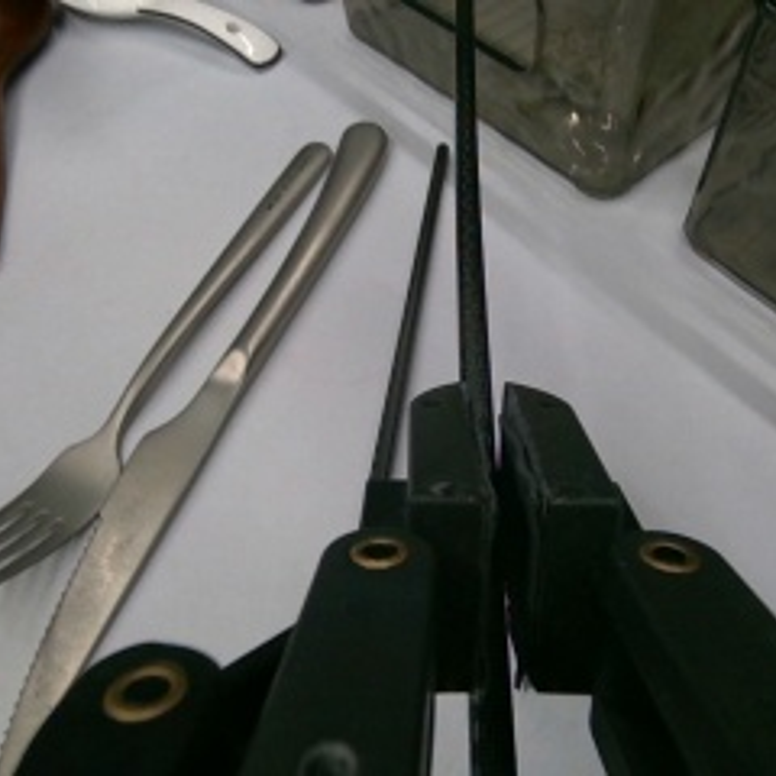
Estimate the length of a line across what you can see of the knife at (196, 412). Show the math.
Actual size ≈ 21.2 cm
Edges: (10, 721), (371, 123)
Size in pixels = √((371 - 10)² + (721 - 123)²) = 699 px
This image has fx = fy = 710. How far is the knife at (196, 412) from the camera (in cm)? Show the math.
Depth = focal length × actual size / size in pixels = 710 × 21.2 / 699 = 21.5 cm
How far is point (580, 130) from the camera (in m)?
0.218
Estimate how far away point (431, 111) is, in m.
0.263
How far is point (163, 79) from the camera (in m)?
0.294
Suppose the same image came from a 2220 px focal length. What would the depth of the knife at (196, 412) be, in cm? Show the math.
Depth = focal length × actual size / size in pixels = 2220 × 21.2 / 699 = 67.3 cm
